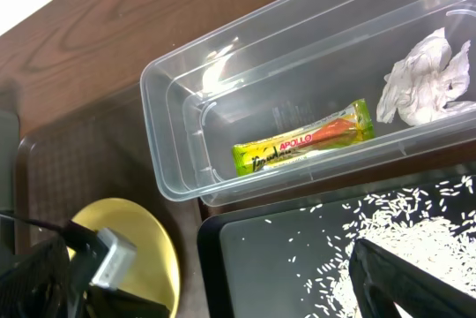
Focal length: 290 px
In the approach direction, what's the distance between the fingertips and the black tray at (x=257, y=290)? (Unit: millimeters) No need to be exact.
138 mm

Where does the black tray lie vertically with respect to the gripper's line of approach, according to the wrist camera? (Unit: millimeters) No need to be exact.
Down by 173 mm

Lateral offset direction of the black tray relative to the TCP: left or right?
Right

